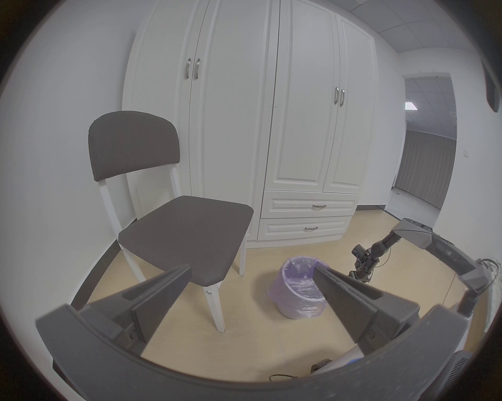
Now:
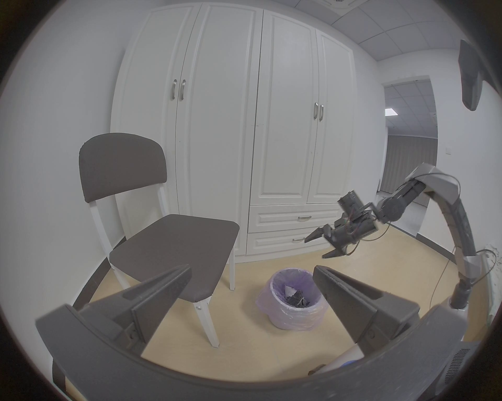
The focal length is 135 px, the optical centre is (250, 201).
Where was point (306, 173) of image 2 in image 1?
[323, 160]
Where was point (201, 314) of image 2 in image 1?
[210, 299]
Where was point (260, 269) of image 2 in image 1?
[270, 255]
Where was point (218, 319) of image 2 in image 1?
[225, 304]
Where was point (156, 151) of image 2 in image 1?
[168, 131]
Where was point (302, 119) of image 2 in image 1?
[322, 103]
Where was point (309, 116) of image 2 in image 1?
[329, 100]
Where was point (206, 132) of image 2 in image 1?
[222, 112]
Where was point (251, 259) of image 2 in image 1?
[262, 245]
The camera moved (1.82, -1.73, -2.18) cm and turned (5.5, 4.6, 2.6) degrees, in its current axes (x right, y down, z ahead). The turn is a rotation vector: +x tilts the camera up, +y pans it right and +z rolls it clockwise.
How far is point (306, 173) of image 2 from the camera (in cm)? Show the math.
Same point in image 1: (323, 160)
Lens distortion: too large to triangulate
Depth ≈ 81.0 cm
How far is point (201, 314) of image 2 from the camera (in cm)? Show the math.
Same point in image 1: (210, 299)
Lens distortion: too large to triangulate
Depth ≈ 28.3 cm
